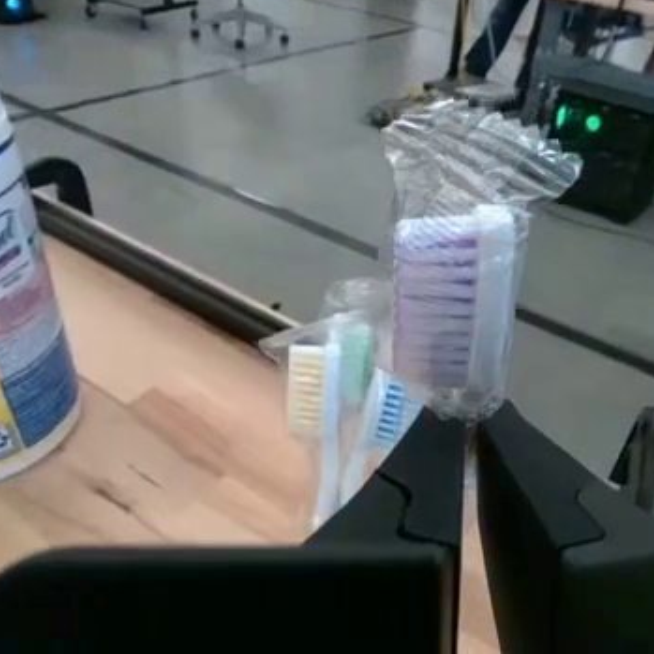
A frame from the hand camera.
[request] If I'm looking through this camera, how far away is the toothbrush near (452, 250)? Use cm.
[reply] 9.4
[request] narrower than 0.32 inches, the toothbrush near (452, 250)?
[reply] No
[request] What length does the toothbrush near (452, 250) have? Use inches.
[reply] 1.1
